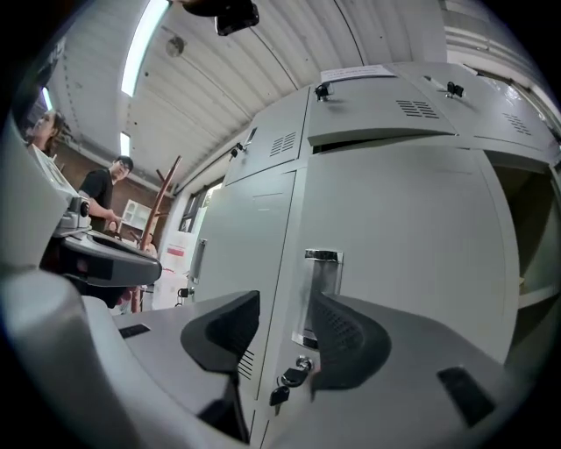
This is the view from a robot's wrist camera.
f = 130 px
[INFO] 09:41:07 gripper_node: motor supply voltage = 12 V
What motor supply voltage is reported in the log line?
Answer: The log line reports a motor supply voltage of 12 V.
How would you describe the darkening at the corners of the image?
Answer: The corners of the image are black, as is typical of a wide-angle or fisheye lens.
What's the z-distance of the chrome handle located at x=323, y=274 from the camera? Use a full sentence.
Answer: The distance from the camera to the chrome handle located at x=323, y=274 is 13.9 centimetres.
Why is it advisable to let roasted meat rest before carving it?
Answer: Resting allows the juices to redistribute through the meat, so that less is lost when it is carved.
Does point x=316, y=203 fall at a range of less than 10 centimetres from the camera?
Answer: No
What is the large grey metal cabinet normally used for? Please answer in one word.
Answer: Storage
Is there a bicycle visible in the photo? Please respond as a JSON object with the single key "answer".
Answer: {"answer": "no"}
